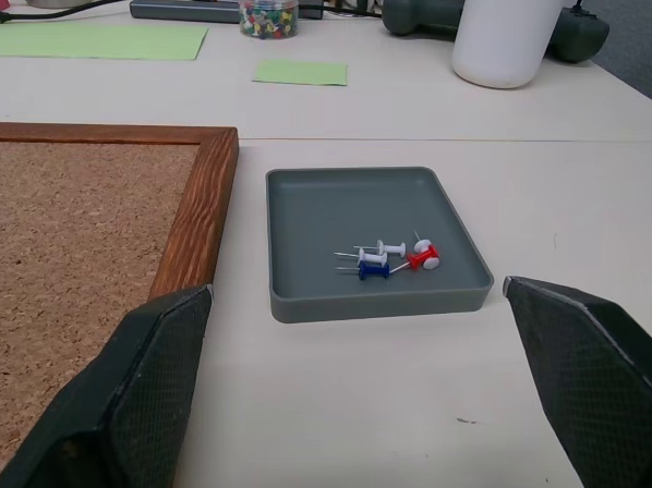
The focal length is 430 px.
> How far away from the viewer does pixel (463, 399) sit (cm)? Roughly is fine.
15 centimeters.
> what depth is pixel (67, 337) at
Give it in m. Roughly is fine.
0.15 meters.
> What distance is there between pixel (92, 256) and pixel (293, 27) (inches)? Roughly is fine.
15 inches.
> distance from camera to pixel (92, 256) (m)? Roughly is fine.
0.18 meters.
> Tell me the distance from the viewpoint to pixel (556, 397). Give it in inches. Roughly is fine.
3 inches.
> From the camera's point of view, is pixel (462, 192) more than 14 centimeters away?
Yes.
